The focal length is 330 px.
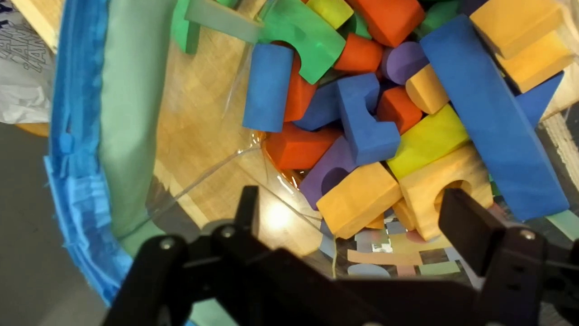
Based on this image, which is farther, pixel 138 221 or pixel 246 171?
pixel 246 171

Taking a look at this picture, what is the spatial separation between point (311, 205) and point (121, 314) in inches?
11.22

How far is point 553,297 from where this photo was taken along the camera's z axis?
113mm

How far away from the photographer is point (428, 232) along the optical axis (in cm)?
32.1

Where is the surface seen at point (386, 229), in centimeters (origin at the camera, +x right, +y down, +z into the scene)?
(10.6, 7.2, 36.6)

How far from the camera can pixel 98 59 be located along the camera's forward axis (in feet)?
0.47

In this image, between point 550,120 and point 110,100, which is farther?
point 550,120

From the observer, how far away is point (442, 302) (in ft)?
0.28

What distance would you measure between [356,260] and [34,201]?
180.7 cm

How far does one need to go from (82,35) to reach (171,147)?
11.45 inches

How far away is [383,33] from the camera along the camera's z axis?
0.29 m

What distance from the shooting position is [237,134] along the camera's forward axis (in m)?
0.41

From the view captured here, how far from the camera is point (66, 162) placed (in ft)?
0.50

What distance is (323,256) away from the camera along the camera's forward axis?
11.75 inches

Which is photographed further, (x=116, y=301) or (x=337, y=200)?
(x=337, y=200)

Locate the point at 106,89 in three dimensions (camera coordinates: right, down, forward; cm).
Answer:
(-8.3, -3.3, 15.0)

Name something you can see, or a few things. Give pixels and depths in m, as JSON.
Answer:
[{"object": "orange arch block", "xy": [434, 181], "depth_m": 0.295}, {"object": "yellow block", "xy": [429, 140], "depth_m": 0.299}, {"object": "long blue block", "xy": [492, 118], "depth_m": 0.257}, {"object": "blue arch", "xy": [362, 120], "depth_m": 0.293}]

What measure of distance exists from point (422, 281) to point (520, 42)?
20.2 cm
